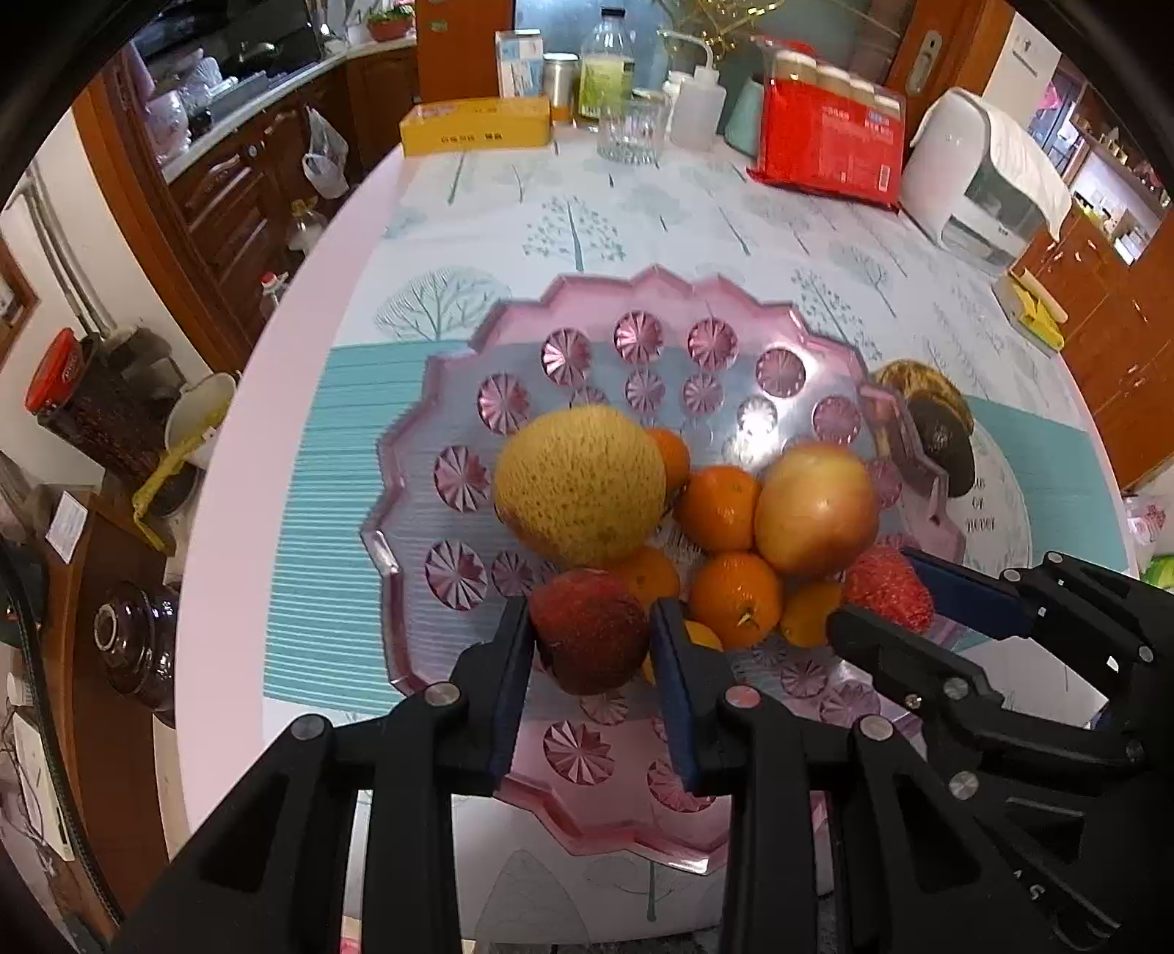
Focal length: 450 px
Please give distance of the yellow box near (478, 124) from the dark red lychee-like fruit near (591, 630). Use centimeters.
They're about 57.0 cm apart.

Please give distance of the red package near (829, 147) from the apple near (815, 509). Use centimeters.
They're about 55.5 cm apart.

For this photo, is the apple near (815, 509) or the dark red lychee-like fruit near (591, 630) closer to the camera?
the dark red lychee-like fruit

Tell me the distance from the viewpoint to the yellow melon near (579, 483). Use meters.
That's 0.148 m.

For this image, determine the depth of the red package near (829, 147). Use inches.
It's about 15.2 in away.

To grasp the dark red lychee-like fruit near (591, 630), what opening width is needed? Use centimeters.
I'd put it at 2.8 cm.

